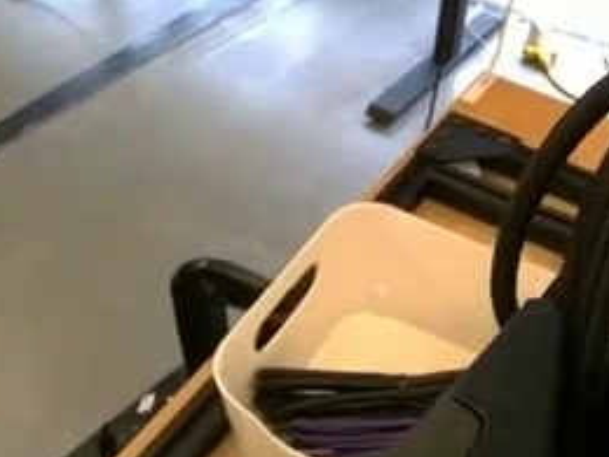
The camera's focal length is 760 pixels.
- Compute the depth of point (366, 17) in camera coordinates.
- That's 249 centimeters.
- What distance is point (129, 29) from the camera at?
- Close to 242 centimeters.
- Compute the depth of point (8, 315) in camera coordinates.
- Its depth is about 161 centimeters.
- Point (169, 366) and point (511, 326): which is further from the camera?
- Point (169, 366).
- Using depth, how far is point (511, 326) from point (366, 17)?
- 250 centimeters or so.
